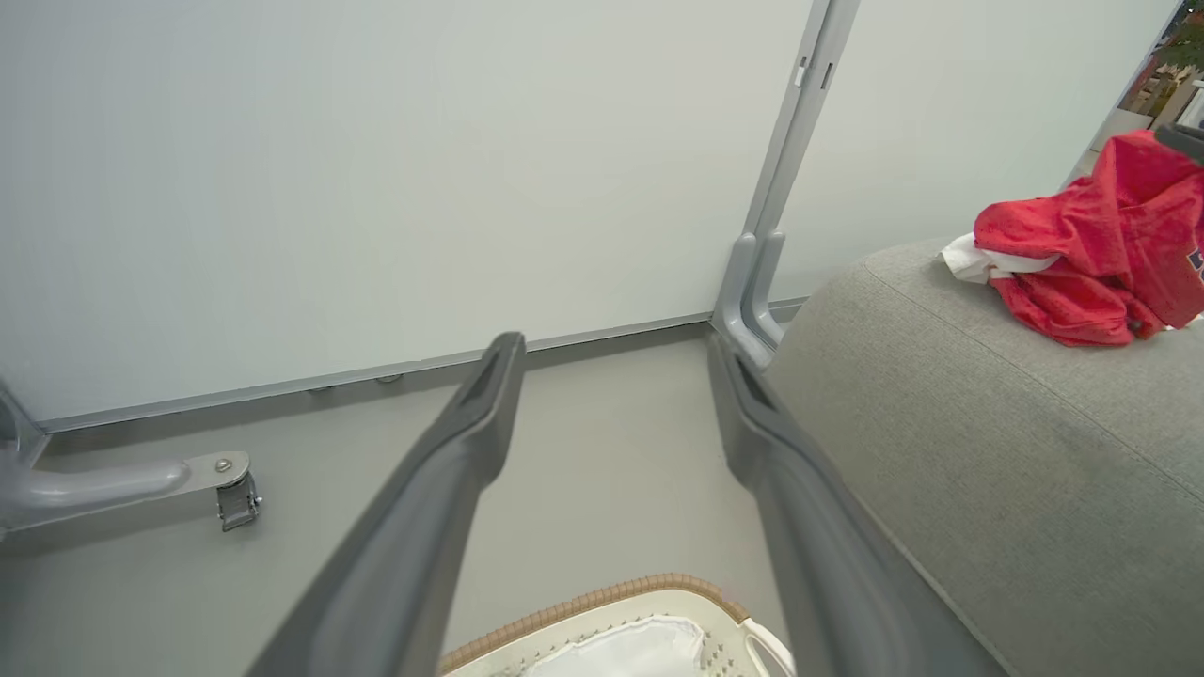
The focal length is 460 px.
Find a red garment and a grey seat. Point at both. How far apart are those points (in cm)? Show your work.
Red garment: at (1117, 290), depth ≈ 37.4 cm
Grey seat: at (1013, 443), depth ≈ 37.4 cm
Gap in the image plane ≈ 16.3 cm
Depth gap = 37.4 - 37.4 = 0.0 cm
Total distance = √(gap in the image plane² + depth gap²) = √(16.3² + 0.0²) = 16.3 cm
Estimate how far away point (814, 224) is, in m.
0.840
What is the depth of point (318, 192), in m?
0.477
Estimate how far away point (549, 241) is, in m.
0.631
